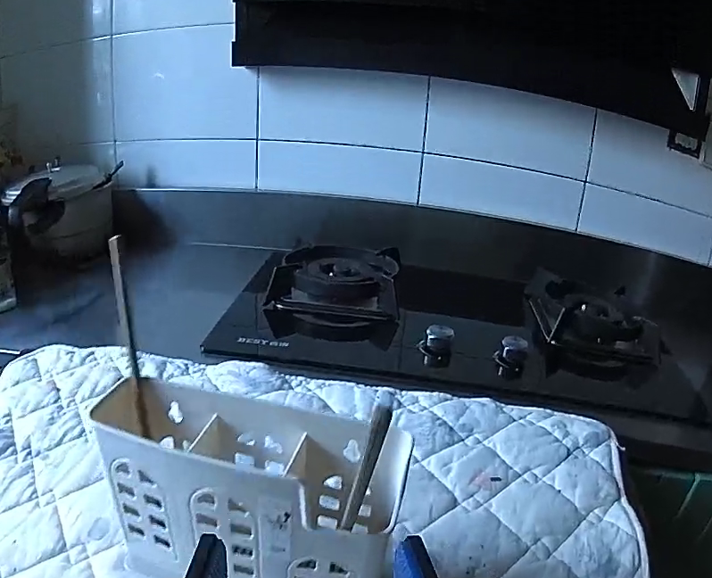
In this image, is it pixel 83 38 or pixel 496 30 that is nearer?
pixel 496 30

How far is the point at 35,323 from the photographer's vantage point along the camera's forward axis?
2.532 feet

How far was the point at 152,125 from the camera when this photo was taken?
1.09m

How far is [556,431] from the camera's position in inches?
22.29

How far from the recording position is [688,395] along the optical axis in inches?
28.63

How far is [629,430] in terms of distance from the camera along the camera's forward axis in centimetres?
63.3

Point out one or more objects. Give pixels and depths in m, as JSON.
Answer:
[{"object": "holder", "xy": [244, 535], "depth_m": 0.294}]

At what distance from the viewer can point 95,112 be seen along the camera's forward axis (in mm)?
1091

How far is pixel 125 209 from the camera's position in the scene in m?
1.13

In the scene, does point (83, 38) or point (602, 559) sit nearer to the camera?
point (602, 559)

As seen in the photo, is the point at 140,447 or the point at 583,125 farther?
the point at 583,125

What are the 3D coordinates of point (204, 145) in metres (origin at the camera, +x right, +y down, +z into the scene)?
(-0.306, -0.311, 1.101)

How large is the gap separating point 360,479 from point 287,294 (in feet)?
1.87

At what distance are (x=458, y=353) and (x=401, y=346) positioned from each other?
8.3cm

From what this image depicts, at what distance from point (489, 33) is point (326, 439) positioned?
840 millimetres

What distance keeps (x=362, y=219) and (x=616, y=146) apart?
539 mm

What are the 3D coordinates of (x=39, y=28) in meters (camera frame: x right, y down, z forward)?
(-0.688, -0.650, 1.020)

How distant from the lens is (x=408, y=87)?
3.331ft
